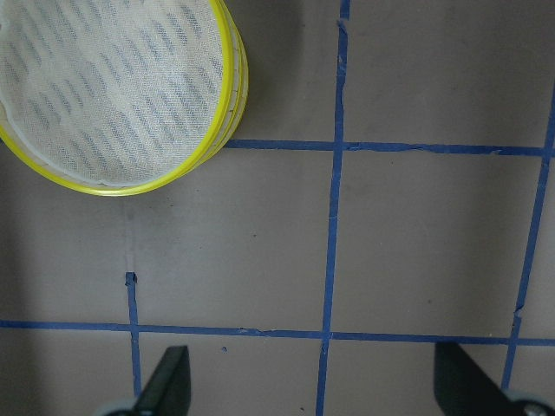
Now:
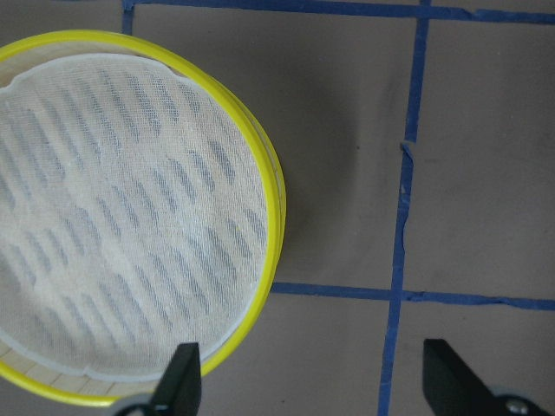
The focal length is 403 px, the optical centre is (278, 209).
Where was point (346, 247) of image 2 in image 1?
[298, 108]
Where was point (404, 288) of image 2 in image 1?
[344, 140]
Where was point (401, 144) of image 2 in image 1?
[338, 21]
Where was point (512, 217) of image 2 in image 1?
[426, 79]
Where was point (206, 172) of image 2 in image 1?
[180, 30]
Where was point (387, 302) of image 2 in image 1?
[331, 152]
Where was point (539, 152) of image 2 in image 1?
[446, 23]
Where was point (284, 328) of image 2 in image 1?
[252, 176]
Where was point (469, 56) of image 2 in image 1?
out of view
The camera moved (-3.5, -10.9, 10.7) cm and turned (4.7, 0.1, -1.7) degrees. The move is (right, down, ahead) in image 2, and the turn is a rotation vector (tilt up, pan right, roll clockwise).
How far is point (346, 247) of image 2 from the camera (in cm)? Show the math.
Same point in image 1: (298, 108)
Lens distortion: small
With the camera's turn undone = (298, 108) rotated by (-4.7, -0.1, 1.7) degrees = (299, 143)
Shift in y = 143 − 247 = -104 px
Pixels from centre = 143 − 209 = -66 px
Depth = (focal length × move down − pixels from centre × move ahead) ÷ shift = (403 × (-10.9) − (-66) × 10.7) ÷ (-104) = (-4392.7 − (-706.2)) ÷ (-104) = -3686.5 ÷ (-104) = 35.4 cm
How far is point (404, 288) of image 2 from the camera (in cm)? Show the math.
Same point in image 1: (344, 140)
Lens distortion: small
With the camera's turn undone = (344, 140) rotated by (-4.7, -0.1, 1.7) degrees = (344, 176)
Shift in y = 176 − 288 = -112 px
Pixels from centre = 176 − 209 = -33 px
Depth = (focal length × move down − pixels from centre × move ahead) ÷ shift = (403 × (-10.9) − (-33) × 10.7) ÷ (-112) = (-4392.7 − (-353.1)) ÷ (-112) = -4039.6 ÷ (-112) = 36.1 cm
